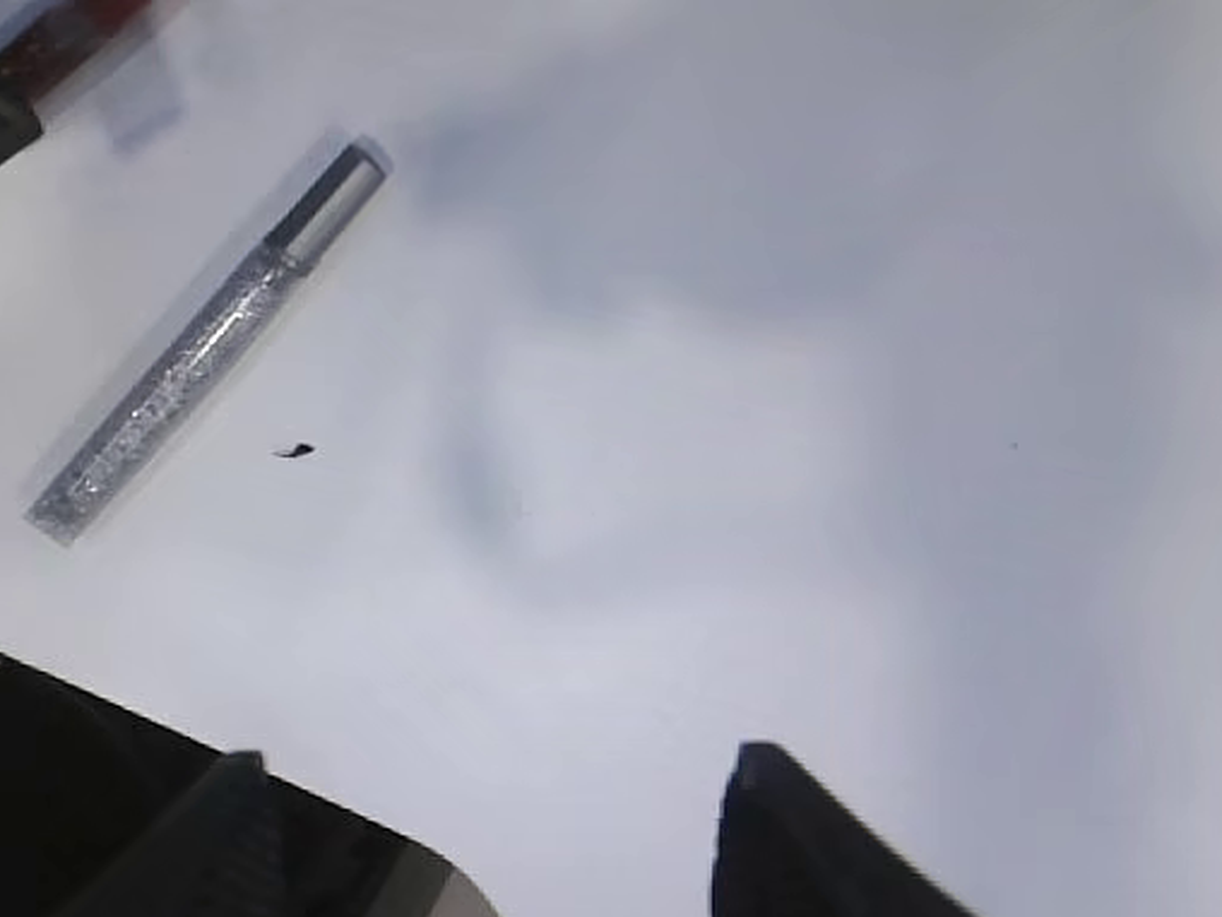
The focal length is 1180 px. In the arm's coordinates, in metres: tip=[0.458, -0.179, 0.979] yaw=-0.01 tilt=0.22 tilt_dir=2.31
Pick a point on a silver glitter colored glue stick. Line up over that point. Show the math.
Silver glitter colored glue stick: pixel (234, 318)
Going straight down, the gripper lands at: (589, 444)
Error right in the picture ≈ -0.088 m
Error up in the picture ≈ 0.030 m
Picture right, in the arm's axes = (cos(yaw), sin(yaw)) = (cos(-0.01), sin(-0.01)) = (1.000, -0.010)
Picture up, in the arm's axes = (-sin(yaw), cos(yaw)) = (0.010, 1.000)
Move = error right × picture right + error up × picture up = -0.088 × (1.000, -0.010) + 0.030 × (0.010, 1.000) = (-0.088, 0.031) m
Goal = tip + move = (0.458, -0.179) + (-0.088, 0.031) = (0.370, -0.148) m
Distance to move = √((-0.088)² + 0.031²) = 0.093 m
Lined up before moving (within 0.02 m)? 0.093 ≥ 0.02, so no
